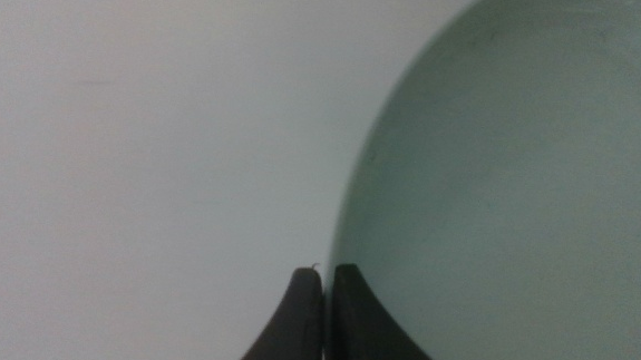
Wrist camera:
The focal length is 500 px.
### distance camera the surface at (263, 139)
Around 23.8 cm.

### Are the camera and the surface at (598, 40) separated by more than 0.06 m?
Yes

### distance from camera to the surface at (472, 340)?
Maybe 14.4 cm.

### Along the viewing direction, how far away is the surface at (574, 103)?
15.0 cm or so.

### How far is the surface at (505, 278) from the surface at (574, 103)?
Just about 5.5 cm.

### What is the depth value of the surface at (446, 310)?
The surface at (446, 310) sits about 14.2 cm away.

